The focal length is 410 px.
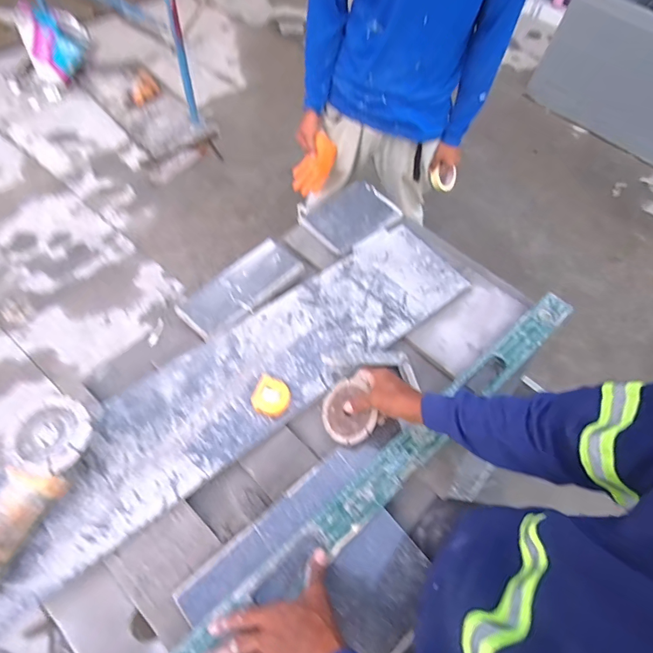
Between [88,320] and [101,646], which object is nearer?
[101,646]

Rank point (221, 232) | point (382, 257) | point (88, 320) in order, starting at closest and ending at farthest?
point (382, 257) → point (88, 320) → point (221, 232)

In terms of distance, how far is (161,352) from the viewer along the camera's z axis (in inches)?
31.55

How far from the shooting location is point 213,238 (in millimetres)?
1885

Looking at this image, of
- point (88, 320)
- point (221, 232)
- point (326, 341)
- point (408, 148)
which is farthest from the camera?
point (221, 232)

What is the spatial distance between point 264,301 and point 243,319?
6.0 centimetres

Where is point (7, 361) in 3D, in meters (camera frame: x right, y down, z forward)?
(-1.166, 0.129, 1.512)

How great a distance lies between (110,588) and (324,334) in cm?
51.1

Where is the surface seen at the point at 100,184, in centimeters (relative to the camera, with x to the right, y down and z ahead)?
(-108.7, -68.3, 199.2)

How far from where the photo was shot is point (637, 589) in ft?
0.750

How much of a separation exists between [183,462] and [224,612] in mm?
219

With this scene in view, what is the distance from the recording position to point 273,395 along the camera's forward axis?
2.285 ft

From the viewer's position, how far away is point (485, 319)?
0.864m

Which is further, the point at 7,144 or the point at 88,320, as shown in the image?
the point at 7,144

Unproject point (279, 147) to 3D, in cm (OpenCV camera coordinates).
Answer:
(-22.9, -88.1, 203.7)

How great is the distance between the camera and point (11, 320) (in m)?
1.596

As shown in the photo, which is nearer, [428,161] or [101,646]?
[101,646]

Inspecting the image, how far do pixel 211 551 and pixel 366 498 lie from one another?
0.793ft

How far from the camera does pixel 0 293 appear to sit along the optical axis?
1653 mm

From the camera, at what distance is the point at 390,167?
1.257 m

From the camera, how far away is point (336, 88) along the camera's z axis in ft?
3.637

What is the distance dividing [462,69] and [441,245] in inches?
18.90

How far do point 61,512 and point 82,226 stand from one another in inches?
63.29
